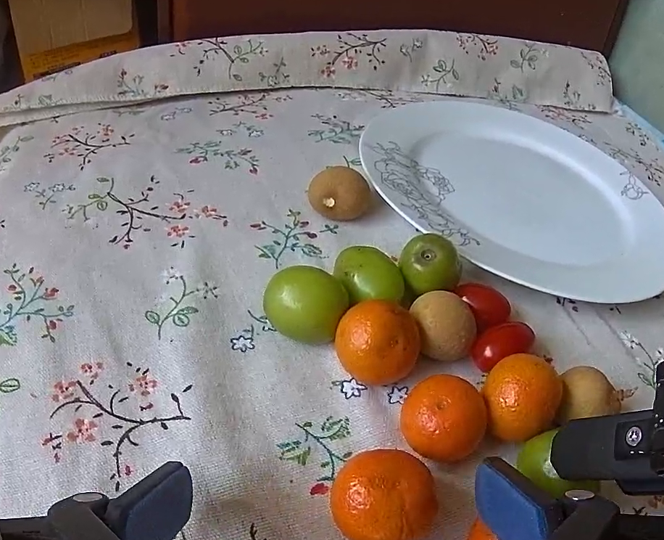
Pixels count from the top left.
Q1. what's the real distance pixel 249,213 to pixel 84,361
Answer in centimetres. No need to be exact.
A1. About 12 centimetres.

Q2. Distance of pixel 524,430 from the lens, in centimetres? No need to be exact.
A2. About 17 centimetres.

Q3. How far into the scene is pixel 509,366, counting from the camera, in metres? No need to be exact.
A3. About 0.18 metres.

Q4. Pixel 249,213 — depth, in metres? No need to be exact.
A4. About 0.28 metres.

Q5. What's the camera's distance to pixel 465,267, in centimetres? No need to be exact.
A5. About 26 centimetres.

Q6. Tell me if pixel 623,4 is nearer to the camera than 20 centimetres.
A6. No.

